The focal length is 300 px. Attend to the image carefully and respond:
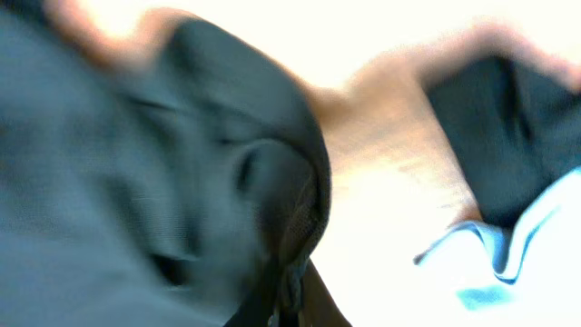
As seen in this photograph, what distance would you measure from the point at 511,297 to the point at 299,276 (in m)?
0.103

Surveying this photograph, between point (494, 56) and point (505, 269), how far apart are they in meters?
0.082

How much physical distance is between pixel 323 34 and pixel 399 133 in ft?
0.151

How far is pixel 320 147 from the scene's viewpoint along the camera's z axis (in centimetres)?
11.9

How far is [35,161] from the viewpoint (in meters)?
0.152

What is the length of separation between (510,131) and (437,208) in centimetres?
3.8

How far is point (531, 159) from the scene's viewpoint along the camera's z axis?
100 millimetres

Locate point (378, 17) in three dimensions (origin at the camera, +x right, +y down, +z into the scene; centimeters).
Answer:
(3.1, -4.9, 9.9)

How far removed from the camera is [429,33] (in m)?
0.097

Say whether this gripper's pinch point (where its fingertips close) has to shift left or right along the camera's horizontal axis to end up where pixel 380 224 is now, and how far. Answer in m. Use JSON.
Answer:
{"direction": "right", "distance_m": 0.040}

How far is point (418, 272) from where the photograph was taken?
0.128 meters

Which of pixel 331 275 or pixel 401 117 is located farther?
pixel 331 275

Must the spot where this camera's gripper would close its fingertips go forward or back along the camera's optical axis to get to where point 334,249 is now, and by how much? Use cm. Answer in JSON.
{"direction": "forward", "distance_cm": 4.0}

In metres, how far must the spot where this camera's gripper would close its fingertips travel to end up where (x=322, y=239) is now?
0.042

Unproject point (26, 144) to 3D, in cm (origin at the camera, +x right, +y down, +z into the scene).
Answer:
(-13.4, -0.9, 15.0)

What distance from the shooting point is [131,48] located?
123 mm

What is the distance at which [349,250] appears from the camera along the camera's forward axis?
0.133 metres

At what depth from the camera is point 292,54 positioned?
0.362 ft

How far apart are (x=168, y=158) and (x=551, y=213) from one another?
6.00 inches

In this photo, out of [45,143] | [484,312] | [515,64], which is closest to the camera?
[515,64]

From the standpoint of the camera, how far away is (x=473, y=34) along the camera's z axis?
9.4cm

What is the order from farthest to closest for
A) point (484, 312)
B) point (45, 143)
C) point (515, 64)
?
point (45, 143)
point (484, 312)
point (515, 64)

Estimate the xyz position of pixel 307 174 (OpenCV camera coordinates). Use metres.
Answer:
(0.008, 0.005, 0.120)

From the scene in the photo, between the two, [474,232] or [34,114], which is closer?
[474,232]

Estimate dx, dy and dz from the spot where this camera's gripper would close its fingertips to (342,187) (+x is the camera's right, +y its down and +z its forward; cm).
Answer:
(2.3, -2.4, 2.9)

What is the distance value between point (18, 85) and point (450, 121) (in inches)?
7.49
